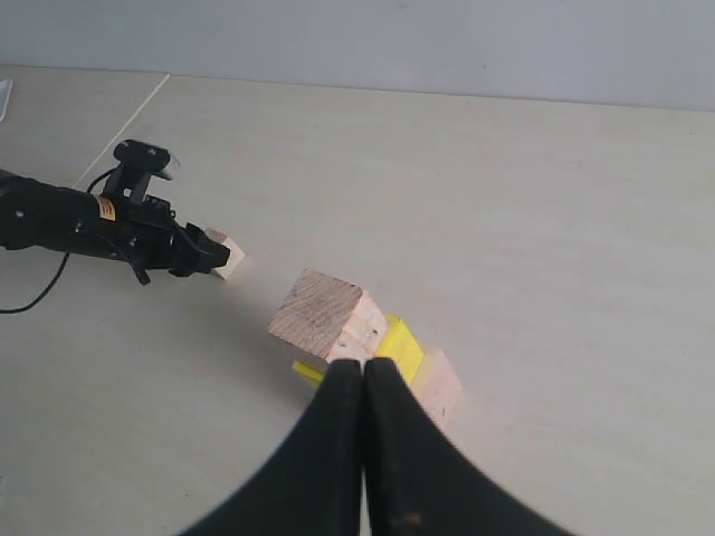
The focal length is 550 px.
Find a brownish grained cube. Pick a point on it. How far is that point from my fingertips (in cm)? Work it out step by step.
Where the fingertips would meet: pixel (362, 401), depth ≈ 12.0 cm
Brownish grained cube: pixel (329, 317), depth ≈ 33.2 cm
Forward = object depth - fingertip depth = 33.2 - 12.0 = 21.2 cm
Right of the fingertips ≈ -1.7 cm
Down from the fingertips ≈ 0.9 cm
Total distance = √(forward² + right² + down²) = √(21.2² + (-1.7)² + 0.9²) = 21.3 cm
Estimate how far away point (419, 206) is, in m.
0.61
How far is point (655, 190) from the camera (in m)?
0.52
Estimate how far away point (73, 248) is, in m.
0.49
